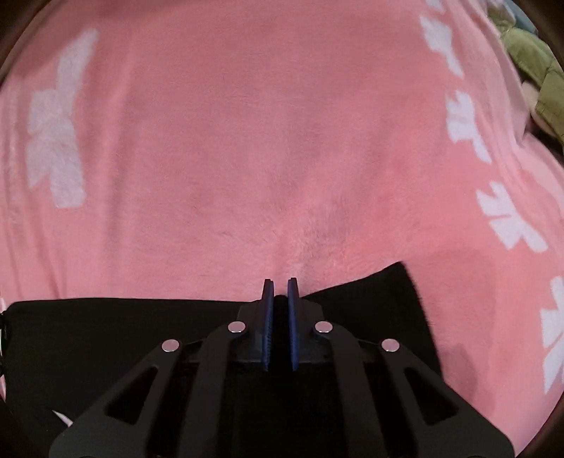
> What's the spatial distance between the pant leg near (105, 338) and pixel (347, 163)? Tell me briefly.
Close to 9.5 inches.
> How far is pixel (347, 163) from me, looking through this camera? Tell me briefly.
Approximately 6.2 inches.
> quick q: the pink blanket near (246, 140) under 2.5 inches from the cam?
No.
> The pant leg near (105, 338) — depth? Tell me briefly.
Maybe 4.7 inches.
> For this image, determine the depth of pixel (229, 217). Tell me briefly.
5.6 inches, roughly.
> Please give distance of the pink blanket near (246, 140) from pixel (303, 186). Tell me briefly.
I'd say 2.1 inches.
